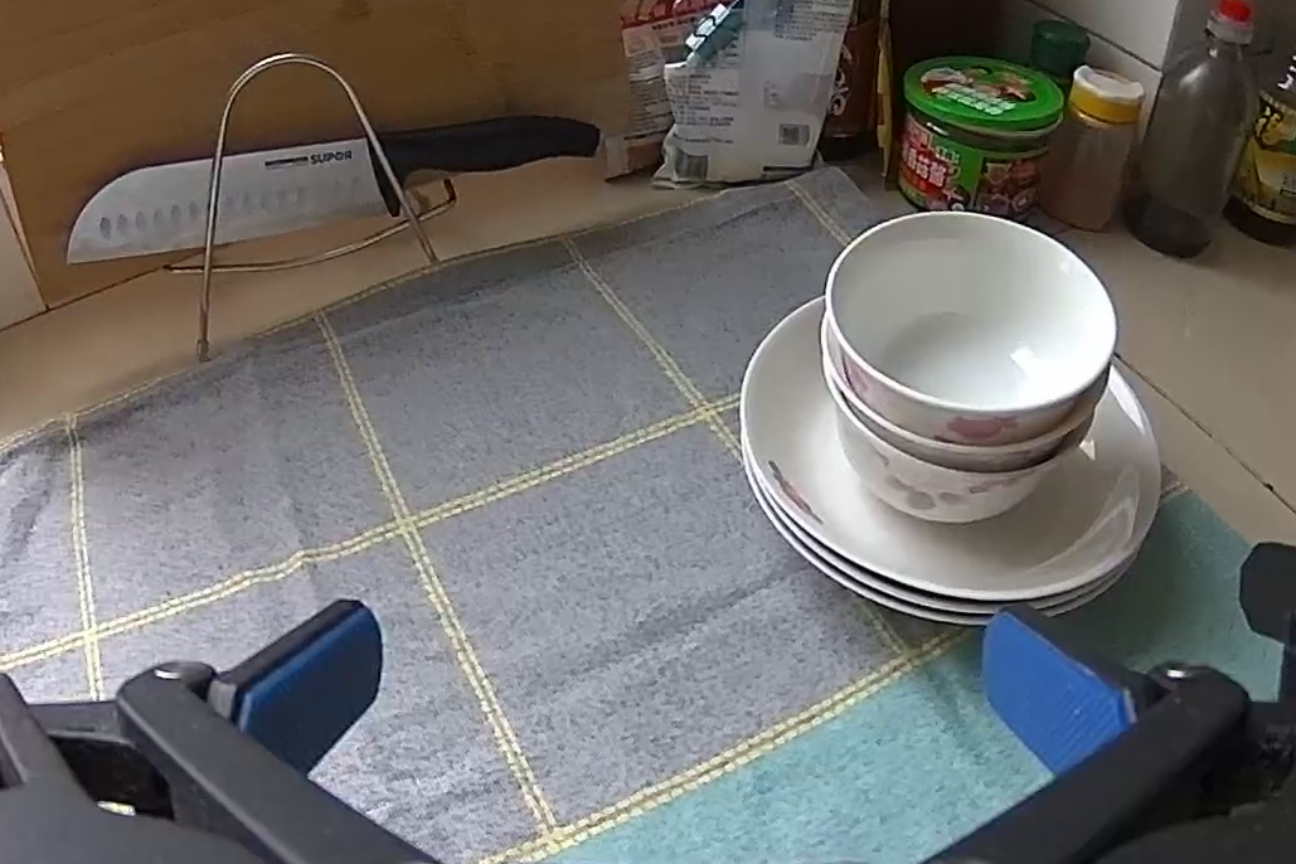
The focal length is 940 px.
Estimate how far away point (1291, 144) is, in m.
0.53
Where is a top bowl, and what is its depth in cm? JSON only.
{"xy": [970, 324], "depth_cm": 38.2}
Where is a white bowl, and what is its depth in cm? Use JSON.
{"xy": [907, 484], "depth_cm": 34.9}
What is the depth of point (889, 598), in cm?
34.0
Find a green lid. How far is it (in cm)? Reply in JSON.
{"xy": [984, 97], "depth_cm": 54.4}
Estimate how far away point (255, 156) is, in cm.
43.9
